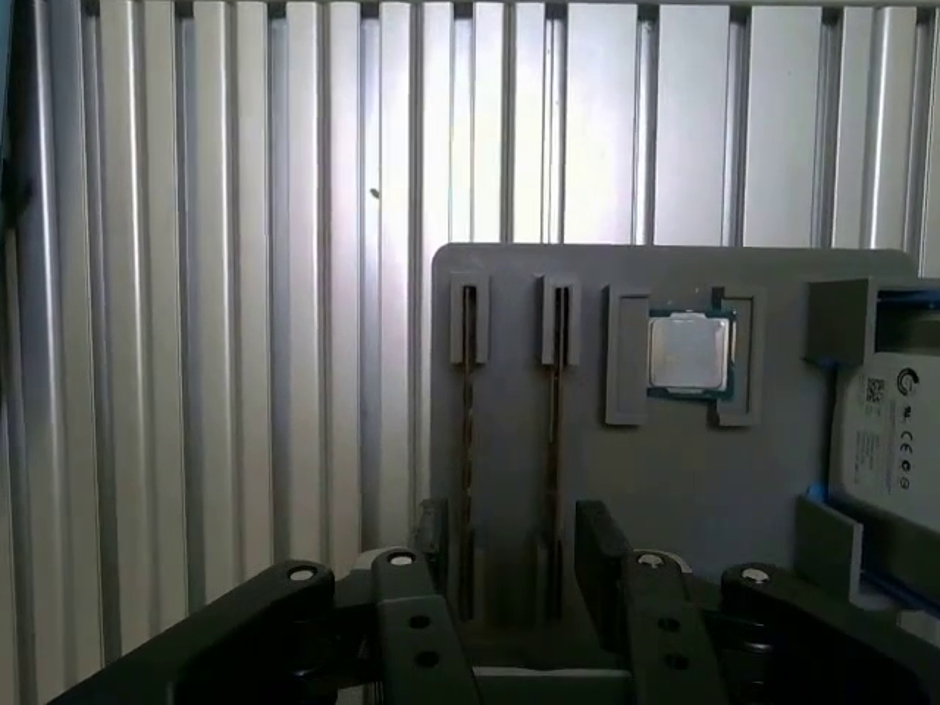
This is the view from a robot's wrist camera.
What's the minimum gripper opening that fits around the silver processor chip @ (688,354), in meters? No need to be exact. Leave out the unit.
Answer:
0.03
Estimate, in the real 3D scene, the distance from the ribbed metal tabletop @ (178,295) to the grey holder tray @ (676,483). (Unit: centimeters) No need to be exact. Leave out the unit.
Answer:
23
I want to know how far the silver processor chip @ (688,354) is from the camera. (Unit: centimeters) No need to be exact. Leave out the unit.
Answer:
24
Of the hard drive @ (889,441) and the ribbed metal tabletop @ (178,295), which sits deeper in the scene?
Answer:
ribbed metal tabletop
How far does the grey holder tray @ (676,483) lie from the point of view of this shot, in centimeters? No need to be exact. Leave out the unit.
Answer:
25
